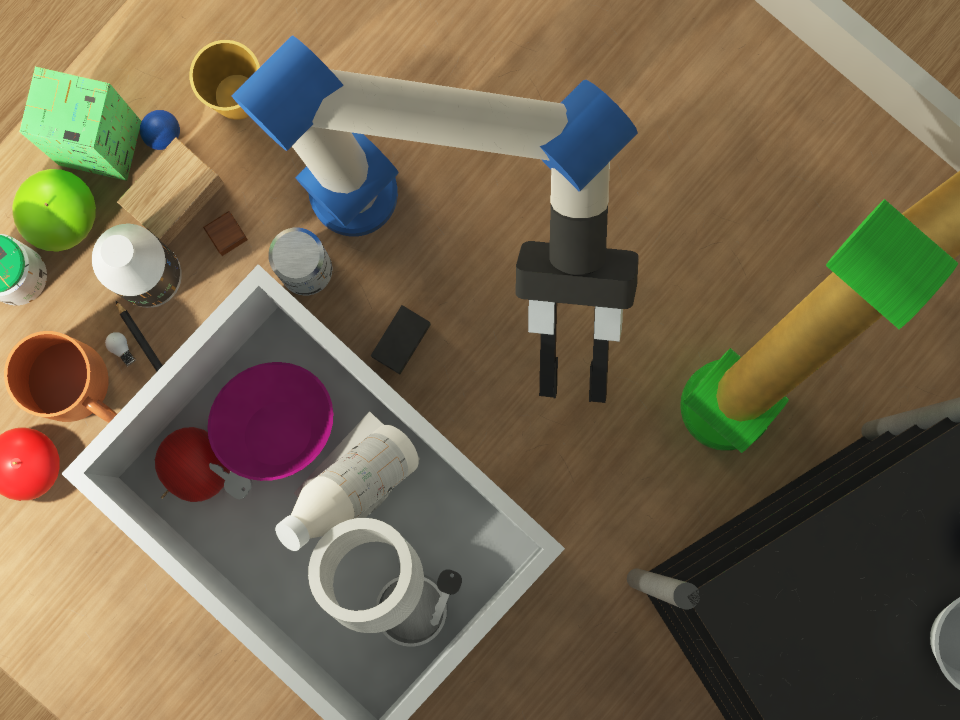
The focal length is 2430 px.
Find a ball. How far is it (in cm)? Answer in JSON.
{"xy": [159, 129], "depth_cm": 240.4}
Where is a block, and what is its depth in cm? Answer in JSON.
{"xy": [225, 233], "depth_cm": 240.6}
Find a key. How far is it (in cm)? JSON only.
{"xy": [446, 589], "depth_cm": 233.0}
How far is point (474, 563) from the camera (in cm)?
241.2
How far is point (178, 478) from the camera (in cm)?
234.8
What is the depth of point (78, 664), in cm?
240.8
